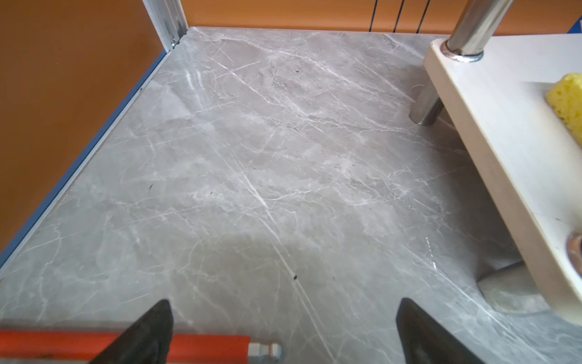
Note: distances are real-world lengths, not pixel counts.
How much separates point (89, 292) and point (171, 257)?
0.192ft

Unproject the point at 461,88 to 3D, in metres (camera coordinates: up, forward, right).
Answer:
(0.061, 0.164, 0.118)

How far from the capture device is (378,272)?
0.16 metres

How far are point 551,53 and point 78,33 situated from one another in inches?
18.00

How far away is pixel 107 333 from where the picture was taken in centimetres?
14.2

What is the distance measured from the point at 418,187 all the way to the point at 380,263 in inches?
2.90

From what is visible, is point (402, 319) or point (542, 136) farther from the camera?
point (542, 136)

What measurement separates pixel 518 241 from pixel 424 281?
60 millimetres

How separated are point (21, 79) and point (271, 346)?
0.32 meters

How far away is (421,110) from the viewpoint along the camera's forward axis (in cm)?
22.8

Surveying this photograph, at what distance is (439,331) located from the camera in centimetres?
7.5

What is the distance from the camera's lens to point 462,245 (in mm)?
172

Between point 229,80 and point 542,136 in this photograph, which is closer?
point 542,136

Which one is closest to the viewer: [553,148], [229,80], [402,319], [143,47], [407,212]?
[402,319]

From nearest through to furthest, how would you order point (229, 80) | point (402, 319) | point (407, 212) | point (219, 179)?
1. point (402, 319)
2. point (407, 212)
3. point (219, 179)
4. point (229, 80)

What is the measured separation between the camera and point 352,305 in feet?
0.50

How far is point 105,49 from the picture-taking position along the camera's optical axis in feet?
0.97

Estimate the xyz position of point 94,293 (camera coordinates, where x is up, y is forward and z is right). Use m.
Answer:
(-0.074, 0.161, -0.141)

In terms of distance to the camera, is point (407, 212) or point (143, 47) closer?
point (407, 212)

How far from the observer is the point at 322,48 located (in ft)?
1.05

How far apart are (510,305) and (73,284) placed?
11.39 inches

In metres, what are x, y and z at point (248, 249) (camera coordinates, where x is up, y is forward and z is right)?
(-0.048, 0.175, -0.033)

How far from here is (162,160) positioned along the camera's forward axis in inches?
8.81
